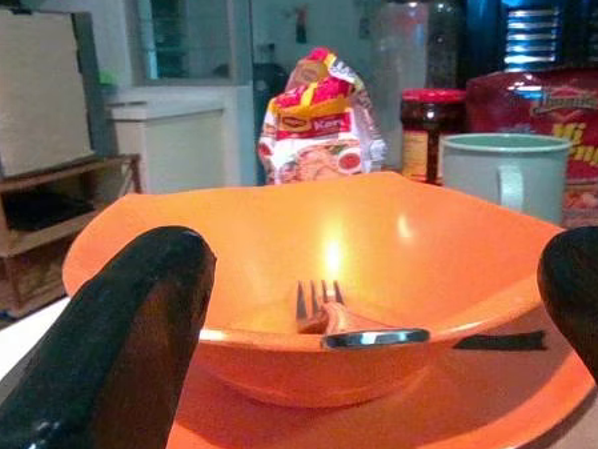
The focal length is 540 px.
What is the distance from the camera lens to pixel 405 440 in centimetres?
16.8

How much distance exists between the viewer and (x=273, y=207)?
0.289m

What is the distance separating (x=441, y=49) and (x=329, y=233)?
1.023 feet

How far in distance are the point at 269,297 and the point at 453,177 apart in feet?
0.472

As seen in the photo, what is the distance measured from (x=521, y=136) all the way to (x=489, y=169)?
78 mm

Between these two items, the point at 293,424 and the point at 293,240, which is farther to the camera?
the point at 293,240

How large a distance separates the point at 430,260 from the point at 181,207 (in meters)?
0.123

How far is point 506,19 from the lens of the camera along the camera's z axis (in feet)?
1.819

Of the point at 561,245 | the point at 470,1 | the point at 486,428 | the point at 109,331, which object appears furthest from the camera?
the point at 470,1

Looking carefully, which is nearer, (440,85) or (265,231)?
(265,231)

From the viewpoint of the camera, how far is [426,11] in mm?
499

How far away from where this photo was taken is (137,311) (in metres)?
0.070

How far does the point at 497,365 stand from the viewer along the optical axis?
0.204 metres

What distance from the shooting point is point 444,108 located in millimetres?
454

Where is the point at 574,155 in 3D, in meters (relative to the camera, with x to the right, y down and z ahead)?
(0.199, -0.050, 0.374)

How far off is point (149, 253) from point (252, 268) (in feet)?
0.606

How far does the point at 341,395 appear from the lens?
0.588ft

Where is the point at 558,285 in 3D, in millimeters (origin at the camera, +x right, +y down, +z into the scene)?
(47, 11, 94)

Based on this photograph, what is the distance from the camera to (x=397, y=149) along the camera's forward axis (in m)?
0.487

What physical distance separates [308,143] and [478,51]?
262 mm

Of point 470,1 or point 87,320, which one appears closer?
point 87,320

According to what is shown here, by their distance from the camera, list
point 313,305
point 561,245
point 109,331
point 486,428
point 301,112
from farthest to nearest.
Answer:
point 301,112 → point 313,305 → point 486,428 → point 561,245 → point 109,331

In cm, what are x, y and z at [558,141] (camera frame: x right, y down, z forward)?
(16.9, -5.4, 33.8)
